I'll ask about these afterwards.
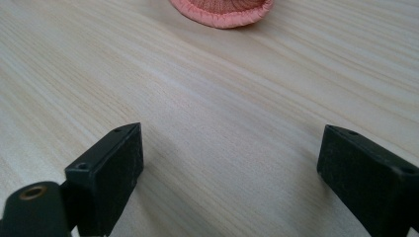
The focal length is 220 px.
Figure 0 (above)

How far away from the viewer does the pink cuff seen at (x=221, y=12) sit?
I'd say 14.5 centimeters.
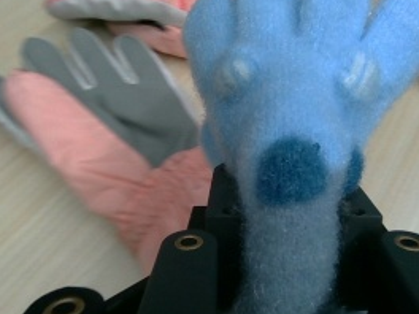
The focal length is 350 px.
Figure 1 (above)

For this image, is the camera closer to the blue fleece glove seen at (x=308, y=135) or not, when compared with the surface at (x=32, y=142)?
Yes
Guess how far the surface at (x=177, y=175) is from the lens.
Around 19.4 centimeters.
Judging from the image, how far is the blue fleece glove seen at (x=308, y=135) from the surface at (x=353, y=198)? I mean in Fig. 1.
About 2.3 centimeters.
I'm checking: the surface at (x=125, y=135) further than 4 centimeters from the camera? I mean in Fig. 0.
Yes
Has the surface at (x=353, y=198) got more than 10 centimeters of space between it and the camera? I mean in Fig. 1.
No
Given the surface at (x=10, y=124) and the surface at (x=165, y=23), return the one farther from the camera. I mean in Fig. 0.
The surface at (x=165, y=23), it's more distant.
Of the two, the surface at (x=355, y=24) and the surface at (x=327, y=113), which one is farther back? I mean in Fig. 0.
The surface at (x=355, y=24) is deeper.
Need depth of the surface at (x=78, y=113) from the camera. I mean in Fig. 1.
Close to 20.5 centimeters.
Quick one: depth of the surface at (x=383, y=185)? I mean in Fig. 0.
Maybe 6.1 centimeters.
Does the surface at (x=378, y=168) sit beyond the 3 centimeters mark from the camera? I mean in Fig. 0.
Yes
